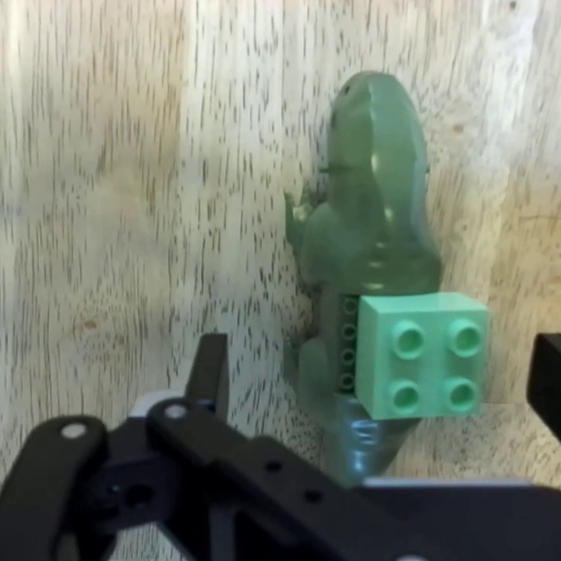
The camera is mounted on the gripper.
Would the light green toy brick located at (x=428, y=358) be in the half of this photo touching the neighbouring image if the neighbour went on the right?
Yes

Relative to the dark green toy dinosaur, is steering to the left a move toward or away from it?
Away from

